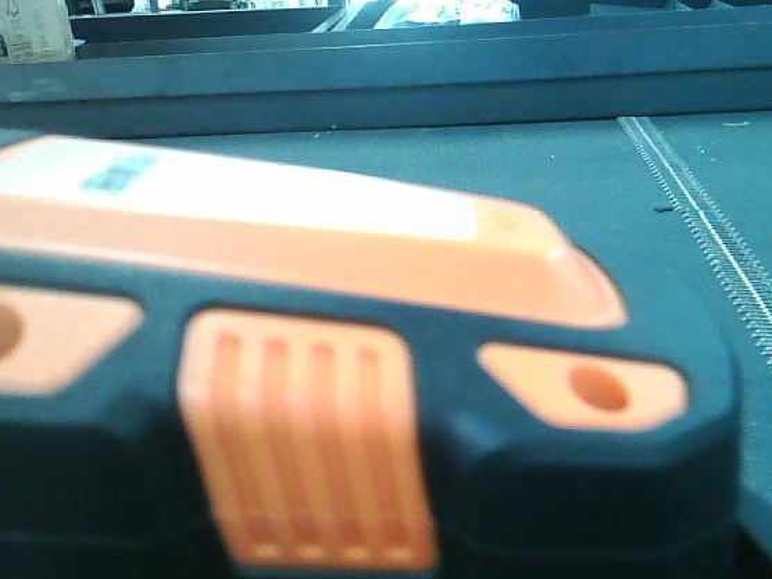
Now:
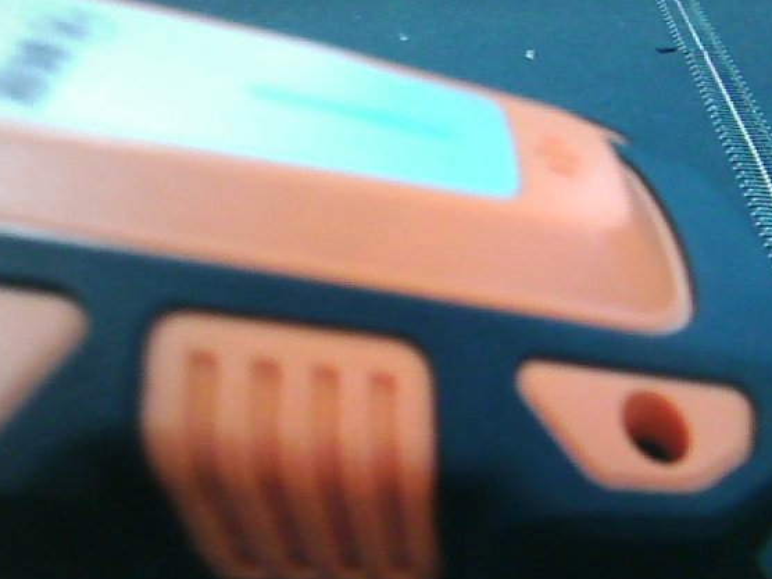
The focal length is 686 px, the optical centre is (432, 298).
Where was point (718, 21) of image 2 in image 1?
[709, 184]
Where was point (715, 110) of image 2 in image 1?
[717, 264]
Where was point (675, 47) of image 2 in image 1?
[672, 207]
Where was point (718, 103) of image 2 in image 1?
[719, 257]
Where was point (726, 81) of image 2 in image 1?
[724, 237]
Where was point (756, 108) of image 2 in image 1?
[756, 262]
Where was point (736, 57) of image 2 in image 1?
[730, 216]
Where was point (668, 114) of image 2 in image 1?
[672, 268]
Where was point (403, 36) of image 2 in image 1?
hidden
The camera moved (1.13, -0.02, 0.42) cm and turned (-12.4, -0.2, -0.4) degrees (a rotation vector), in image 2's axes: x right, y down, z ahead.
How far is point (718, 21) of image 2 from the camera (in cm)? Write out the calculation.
Same point in image 1: (709, 184)
Lens distortion: small
Without the rotation = (709, 184) rotated by (12.4, 0.2, 0.4) degrees = (731, 25)
Shift in x = 731 - 718 = 13 px
Pixels from centre = 731 - 432 = 299 px
Depth = (focal length * move right - pixels from centre * move ahead) / shift = (686 * 1.13 - 299 * 0.42) / 13 = (775.18 - 125.58) / 13 = 649.6 / 13 = 50.0 cm
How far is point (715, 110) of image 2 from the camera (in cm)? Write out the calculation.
Same point in image 1: (717, 264)
Lens distortion: small
Without the rotation = (717, 264) rotated by (12.4, 0.2, 0.4) degrees = (731, 113)
Shift in x = 731 - 715 = 16 px
Pixels from centre = 731 - 432 = 299 px
Depth = (focal length * move right - pixels from centre * move ahead) / shift = (686 * 1.13 - 299 * 0.42) / 16 = (775.18 - 125.58) / 16 = 649.6 / 16 = 40.6 cm
